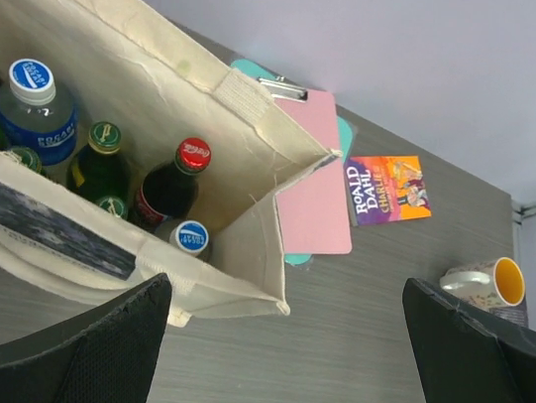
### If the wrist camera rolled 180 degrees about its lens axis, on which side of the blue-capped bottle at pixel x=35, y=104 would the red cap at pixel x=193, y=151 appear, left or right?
left

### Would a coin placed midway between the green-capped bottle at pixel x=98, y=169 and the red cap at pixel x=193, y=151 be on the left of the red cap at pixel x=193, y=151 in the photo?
yes

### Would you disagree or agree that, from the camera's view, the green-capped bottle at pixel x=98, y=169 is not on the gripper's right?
agree

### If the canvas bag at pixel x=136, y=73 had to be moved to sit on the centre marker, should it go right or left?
right

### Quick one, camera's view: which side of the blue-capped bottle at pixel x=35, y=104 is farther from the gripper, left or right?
left

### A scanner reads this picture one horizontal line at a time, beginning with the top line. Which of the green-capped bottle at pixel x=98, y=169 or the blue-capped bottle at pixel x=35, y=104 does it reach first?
the blue-capped bottle

